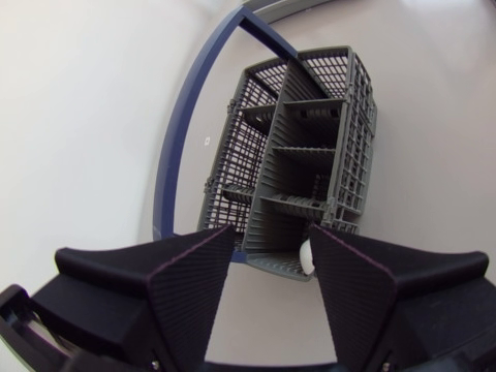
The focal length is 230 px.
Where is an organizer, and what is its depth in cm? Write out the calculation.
Position in the image: (286, 184)
Opposite edges: (222, 134), (368, 177)
Size in pixels = √((368 - 222)² + (177 - 134)²) = 152 px
Physical size ≈ 17.1 cm
Depth = focal length · physical size / size in pixels = 230 · 17.1 / 152 = 25.9 cm
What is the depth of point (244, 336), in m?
0.30
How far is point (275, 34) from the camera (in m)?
0.21
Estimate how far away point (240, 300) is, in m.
0.33
